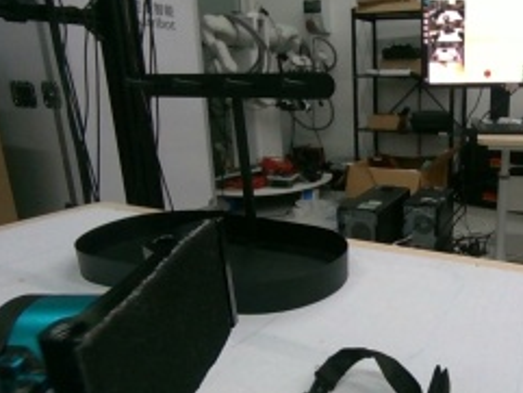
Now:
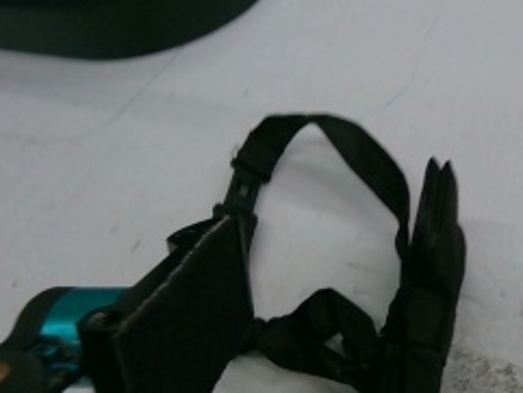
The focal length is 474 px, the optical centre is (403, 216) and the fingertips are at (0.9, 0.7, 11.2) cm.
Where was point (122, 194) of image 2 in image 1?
[238, 386]
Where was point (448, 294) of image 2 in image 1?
out of view
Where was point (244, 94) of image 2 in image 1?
[321, 341]
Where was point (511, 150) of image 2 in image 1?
[484, 389]
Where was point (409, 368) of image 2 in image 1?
out of view
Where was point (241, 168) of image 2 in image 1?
[319, 377]
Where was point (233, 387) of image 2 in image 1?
out of view
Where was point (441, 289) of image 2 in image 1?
out of view
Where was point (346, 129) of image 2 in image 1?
[387, 359]
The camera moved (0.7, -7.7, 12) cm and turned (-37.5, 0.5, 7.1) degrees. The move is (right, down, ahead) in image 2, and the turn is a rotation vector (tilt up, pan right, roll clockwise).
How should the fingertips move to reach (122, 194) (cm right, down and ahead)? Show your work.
Match in image 1: (238, 386)
Lens distortion: small
With the camera's turn undone = (238, 386) rotated by (37.5, -0.5, -7.1) degrees = (240, 84)
Disparity in x = 240 − 122 = 118 px
Pixels from centre = 240 − 403 = -163 px
Depth = (focal length × move right − pixels from centre × move ahead) ÷ disparity = (474 × 0.7 − (-163) × 12) ÷ 118 = (331.8 − (-1956)) ÷ 118 = 2287.8 ÷ 118 = 19.4 cm
Right of the camera = (x − centre x) × depth ÷ focal length = (122 − 403) × 19.4 ÷ 474 = -11.5 cm
Down from the camera = (y − centre y) × depth ÷ focal length = (194 − 216) × 19.4 ÷ 474 = -0.9 cm
From the fingertips = (right, down, depth) − fingertips = (-11.5, -0.9, 19.4) − (0.9, 0.7, 11.2) = (-12.4, -1.6, 8.2) cm
Between the fingers? no
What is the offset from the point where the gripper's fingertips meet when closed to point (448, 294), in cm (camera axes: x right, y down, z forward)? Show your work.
Match in image 1: out of view, so can't triangulate
Depth ≈ 14.5 cm
Right of the camera = (x − centre x) × depth ÷ focal length = (448 − 403) × 14.5 ÷ 474 = 1.4 cm
Down from the camera = (y − centre y) × depth ÷ focal length = (294 − 216) × 14.5 ÷ 474 = 2.4 cm
From the fingertips = (right, down, depth) − fingertips = (1.4, 2.4, 14.5) − (0.9, 0.7, 11.2) = (0.5, 1.7, 3.3) cm
Between the fingers? no
